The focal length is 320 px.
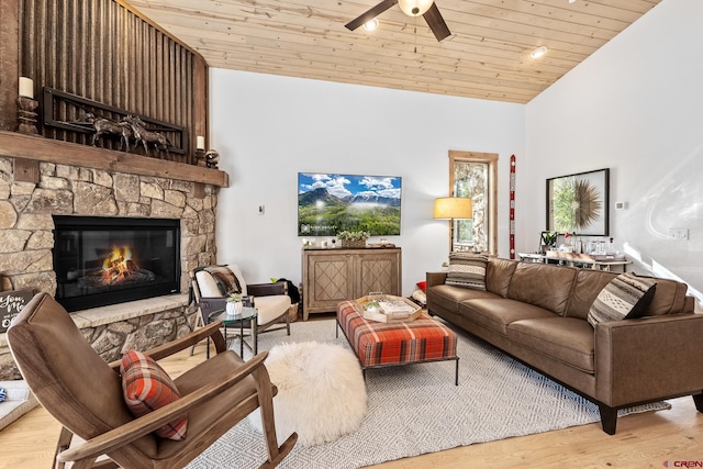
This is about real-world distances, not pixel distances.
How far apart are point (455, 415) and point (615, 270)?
3.18m

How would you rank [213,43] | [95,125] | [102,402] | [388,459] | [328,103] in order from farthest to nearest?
[328,103] → [213,43] → [95,125] → [388,459] → [102,402]

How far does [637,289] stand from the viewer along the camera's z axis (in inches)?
79.5

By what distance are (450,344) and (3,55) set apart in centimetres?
392

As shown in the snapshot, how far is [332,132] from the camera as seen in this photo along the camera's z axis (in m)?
4.55

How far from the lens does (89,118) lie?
2869mm

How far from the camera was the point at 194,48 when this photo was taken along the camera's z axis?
3.81 meters

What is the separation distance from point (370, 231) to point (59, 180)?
3421 mm

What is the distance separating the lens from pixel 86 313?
9.04ft

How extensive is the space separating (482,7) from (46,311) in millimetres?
4261

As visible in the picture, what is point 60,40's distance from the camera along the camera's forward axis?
2746 millimetres

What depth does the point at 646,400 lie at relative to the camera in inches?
73.6

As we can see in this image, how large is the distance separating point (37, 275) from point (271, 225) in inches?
92.9

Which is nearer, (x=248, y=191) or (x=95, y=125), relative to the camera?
(x=95, y=125)

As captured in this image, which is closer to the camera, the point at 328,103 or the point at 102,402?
the point at 102,402

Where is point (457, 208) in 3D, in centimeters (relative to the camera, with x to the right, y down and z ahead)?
(152, -38, 454)

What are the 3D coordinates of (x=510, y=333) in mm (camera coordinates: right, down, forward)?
(1256, 782, 2508)

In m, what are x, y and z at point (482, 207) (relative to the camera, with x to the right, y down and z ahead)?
(2.23, -0.47, 5.38)

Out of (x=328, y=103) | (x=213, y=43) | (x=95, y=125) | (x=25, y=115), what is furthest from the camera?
(x=328, y=103)

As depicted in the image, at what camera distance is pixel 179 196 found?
3564 mm

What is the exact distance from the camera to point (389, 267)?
4.27 m

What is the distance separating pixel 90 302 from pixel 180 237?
1037mm

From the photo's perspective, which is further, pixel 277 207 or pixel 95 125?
pixel 277 207
